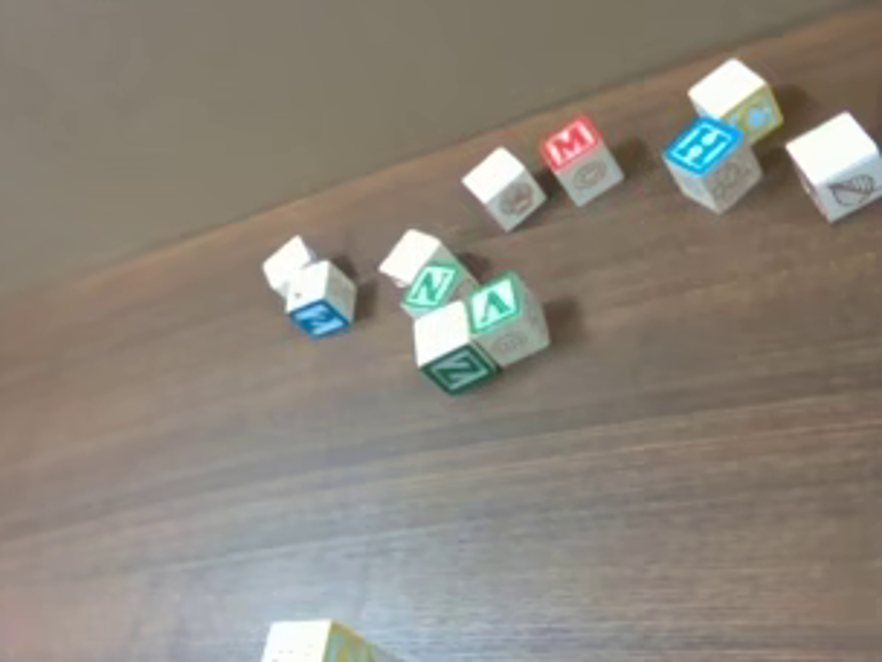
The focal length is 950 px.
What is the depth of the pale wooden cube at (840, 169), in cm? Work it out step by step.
Physical size: about 4.0 cm
Edges: (818, 126), (860, 205)
Size in the image = sqrt((860 - 818)^2 + (205 - 126)^2) = 89 px
Distance from the camera = focal length * physical size / size in the image = 950 * 4.0 / 89 = 42.7 cm
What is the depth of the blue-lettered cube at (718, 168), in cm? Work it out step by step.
Physical size: about 4.1 cm
Edges: (684, 130), (741, 193)
Size in the image = sqrt((741 - 684)^2 + (193 - 130)^2) = 85 px
Distance from the camera = focal length * physical size / size in the image = 950 * 4.1 / 85 = 45.8 cm
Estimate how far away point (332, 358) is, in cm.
56.2
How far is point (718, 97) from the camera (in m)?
0.470
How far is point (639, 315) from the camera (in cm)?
45.4
